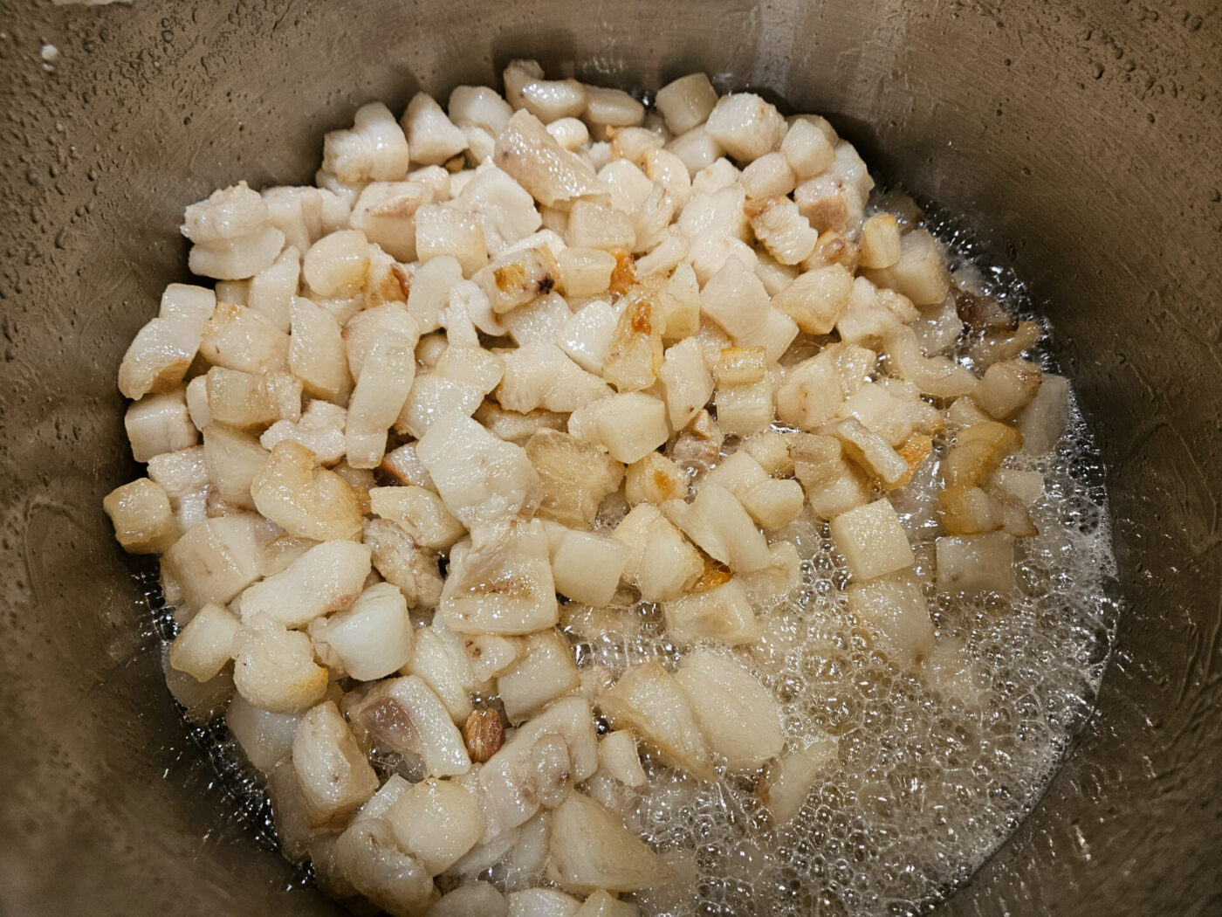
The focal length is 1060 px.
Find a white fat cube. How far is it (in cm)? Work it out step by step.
Position in the image: (309, 584)
Opposite edges: (242, 617), (369, 556)
Size in the image = sqrt((369 - 242)**2 + (617 - 556)**2) = 141 px
True size ~ 2.5 cm
Depth = focal length * true size / size in the image = 1060 * 2.5 / 141 = 18.8 cm
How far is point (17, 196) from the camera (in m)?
0.19
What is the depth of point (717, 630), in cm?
19.8
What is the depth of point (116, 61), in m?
0.20
